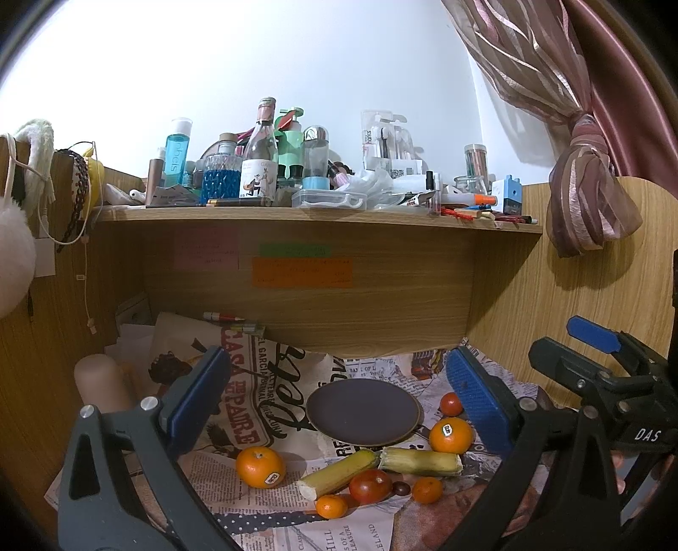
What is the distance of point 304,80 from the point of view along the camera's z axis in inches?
18.63

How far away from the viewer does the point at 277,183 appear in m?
0.363

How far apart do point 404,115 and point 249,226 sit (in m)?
0.440

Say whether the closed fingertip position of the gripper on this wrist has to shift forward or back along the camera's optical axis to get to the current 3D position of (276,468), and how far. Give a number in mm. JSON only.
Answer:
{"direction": "forward", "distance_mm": 108}

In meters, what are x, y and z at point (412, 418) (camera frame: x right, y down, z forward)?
(0.123, 0.242, 0.373)

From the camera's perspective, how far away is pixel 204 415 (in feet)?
0.243

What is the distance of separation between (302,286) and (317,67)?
51.6cm

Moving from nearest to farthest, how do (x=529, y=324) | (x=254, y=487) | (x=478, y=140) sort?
(x=254, y=487), (x=529, y=324), (x=478, y=140)

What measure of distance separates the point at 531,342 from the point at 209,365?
53.3 centimetres

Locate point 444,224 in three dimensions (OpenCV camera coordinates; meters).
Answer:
(0.146, -0.068, 0.335)

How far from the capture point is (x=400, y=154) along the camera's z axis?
1.590 ft

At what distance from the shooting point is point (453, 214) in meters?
0.345

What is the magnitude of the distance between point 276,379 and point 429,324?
0.377 meters

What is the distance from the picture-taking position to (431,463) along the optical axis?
253 millimetres

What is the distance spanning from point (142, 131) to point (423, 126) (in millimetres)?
687

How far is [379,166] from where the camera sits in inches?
18.14

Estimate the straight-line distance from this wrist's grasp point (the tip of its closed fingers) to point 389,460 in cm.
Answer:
26.0

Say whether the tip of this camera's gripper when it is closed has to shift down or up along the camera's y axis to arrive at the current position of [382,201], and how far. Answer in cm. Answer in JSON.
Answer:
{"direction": "up", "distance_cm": 13.1}

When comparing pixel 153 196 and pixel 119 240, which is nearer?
pixel 153 196

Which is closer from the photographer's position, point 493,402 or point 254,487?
point 493,402

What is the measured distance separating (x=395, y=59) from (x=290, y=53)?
0.268 meters

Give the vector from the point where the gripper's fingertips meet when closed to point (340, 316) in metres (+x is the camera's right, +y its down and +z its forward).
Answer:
(0.004, 0.059, 0.428)

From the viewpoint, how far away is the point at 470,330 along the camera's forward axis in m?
0.599

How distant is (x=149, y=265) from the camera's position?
45.7 cm

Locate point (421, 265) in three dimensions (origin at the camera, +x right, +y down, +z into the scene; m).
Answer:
(0.189, -0.019, 0.573)

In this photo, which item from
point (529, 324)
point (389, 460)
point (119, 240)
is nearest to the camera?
point (389, 460)
